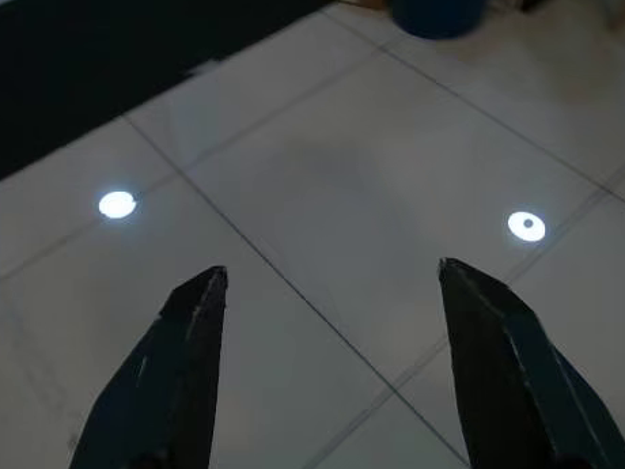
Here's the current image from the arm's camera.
**The spot at pixel (349, 466) is further than the spot at pixel (131, 378) by how much in cm? Round it.**
69 centimeters

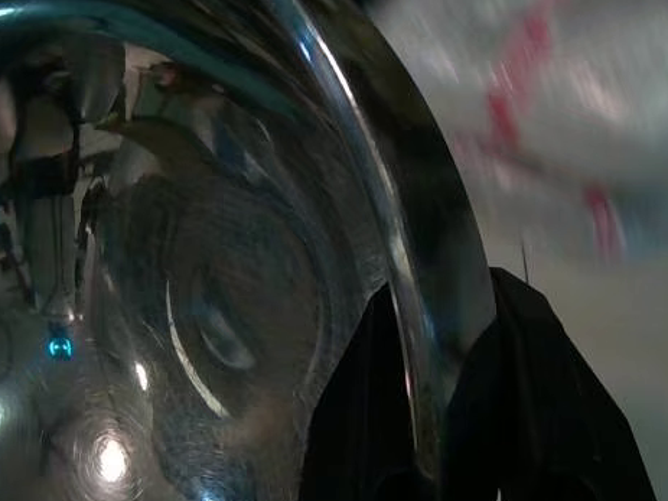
**The spot at pixel (312, 332) is further than the spot at pixel (520, 452) by how much in cm? Round it.**
5 centimeters

